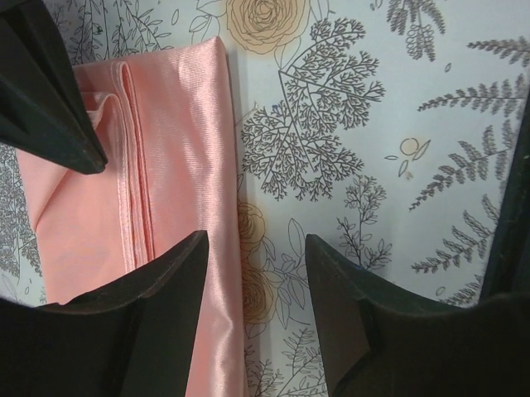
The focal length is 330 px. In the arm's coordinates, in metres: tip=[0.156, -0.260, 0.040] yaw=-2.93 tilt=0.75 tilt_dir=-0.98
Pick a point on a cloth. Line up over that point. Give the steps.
Cloth: pixel (159, 107)
Spot straight below the gripper: (270, 228)
Offset right in the picture ≈ -0.059 m
Offset up in the picture ≈ 0.062 m
Picture right, in the arm's axes = (cos(yaw), sin(yaw)) = (cos(-2.93), sin(-2.93)) = (-0.978, -0.210)
Picture up, in the arm's axes = (-sin(yaw), cos(yaw)) = (0.210, -0.978)
Move = offset right * picture right + offset up * picture up = -0.059 * (-0.978, -0.210) + 0.062 * (0.210, -0.978) = (0.071, -0.048) m
Target = tip + move = (0.156, -0.260) + (0.071, -0.048) = (0.227, -0.308) m
Distance to move = sqrt(0.071^2 + (-0.048)^2) = 0.086 m
Lined up before moving (within 0.02 m)? 0.086 >= 0.02, so no
